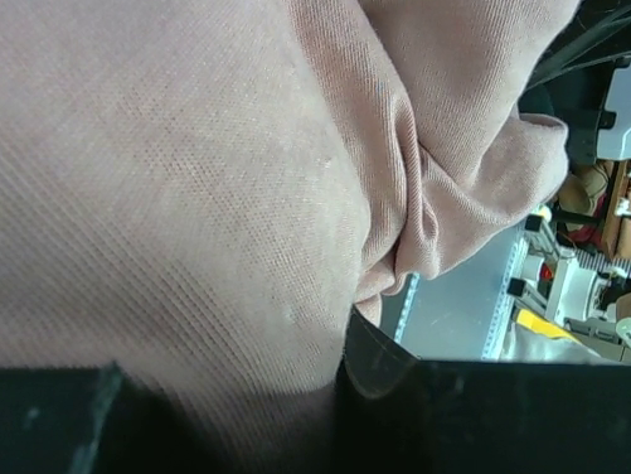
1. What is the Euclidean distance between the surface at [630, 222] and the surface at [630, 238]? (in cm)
9.6
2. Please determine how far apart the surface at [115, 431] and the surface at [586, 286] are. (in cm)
116.1
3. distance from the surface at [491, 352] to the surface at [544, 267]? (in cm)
23.0
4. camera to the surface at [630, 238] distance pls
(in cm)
271.3
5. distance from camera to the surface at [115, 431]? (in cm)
3.3
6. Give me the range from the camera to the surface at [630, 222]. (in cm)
267.9
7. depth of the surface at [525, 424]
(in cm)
3.3
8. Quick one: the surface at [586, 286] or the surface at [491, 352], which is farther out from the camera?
surface at [586, 286]
